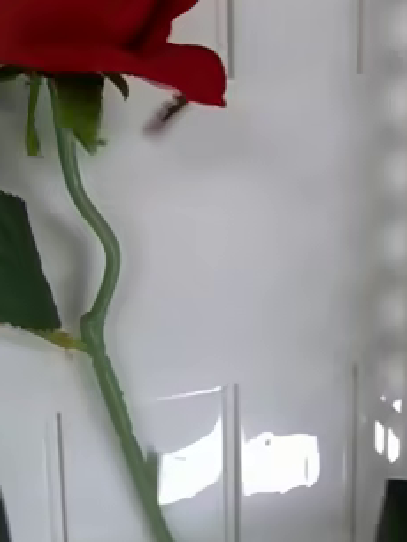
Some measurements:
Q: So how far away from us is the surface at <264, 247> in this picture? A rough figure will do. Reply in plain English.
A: Maybe 24 cm.
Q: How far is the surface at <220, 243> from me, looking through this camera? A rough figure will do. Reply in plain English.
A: Depth: 23 cm.
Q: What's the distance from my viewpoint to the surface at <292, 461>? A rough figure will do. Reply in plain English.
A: 26 cm from the camera.
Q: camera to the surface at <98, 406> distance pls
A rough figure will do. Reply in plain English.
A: Its depth is about 23 cm.
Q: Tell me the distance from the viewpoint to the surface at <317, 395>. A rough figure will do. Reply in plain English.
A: Maybe 26 cm.
